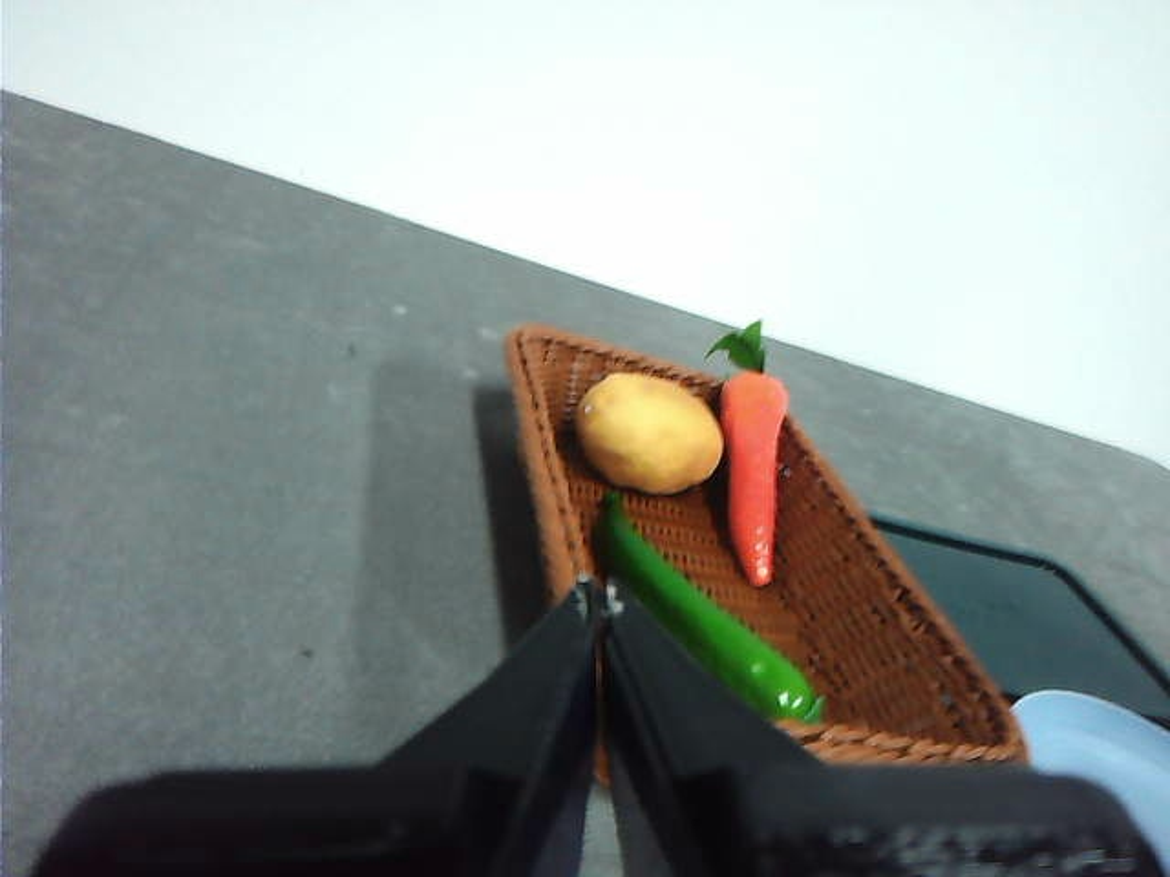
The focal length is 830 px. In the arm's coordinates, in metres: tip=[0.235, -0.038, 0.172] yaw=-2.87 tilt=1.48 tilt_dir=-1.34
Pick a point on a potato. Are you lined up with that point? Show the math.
Potato: at (649, 433)
Going straight down, the gripper lands: below the picture
Error right in the picture ≈ 0.065 m
Error up in the picture ≈ 0.290 m
Picture right, in the arm's axes = (cos(yaw), sin(yaw)) = (cos(-2.87), sin(-2.87)) = (-0.963, -0.268)
Picture up, in the arm's axes = (-sin(yaw), cos(yaw)) = (0.268, -0.963)
Move = error right * picture right + error up * picture up = 0.065 * (-0.963, -0.268) + 0.290 * (0.268, -0.963) = (0.015, -0.297) m
New position = tip + move = (0.235, -0.038) + (0.015, -0.297) = (0.250, -0.335) m
Length of the move = sqrt(0.015^2 + (-0.297)^2) = 0.297 m
Lined up (within 0.02 m)? 0.297 >= 0.02, so no
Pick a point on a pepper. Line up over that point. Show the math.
Pepper: at (704, 620)
Going straight down, the gripper lands: below the picture
Error right in the picture ≈ 0.092 m
Error up in the picture ≈ 0.178 m
Picture right, in the arm's axes = (cos(yaw), sin(yaw)) = (cos(-2.87), sin(-2.87)) = (-0.963, -0.268)
Picture up, in the arm's axes = (-sin(yaw), cos(yaw)) = (0.268, -0.963)
Move = error right * picture right + error up * picture up = 0.092 * (-0.963, -0.268) + 0.178 * (0.268, -0.963) = (-0.041, -0.196) m
New position = tip + move = (0.235, -0.038) + (-0.041, -0.196) = (0.194, -0.234) m
Length of the move = sqrt((-0.041)^2 + (-0.196)^2) = 0.200 m
Lined up before moving (within 0.02 m)? 0.200 >= 0.02, so no
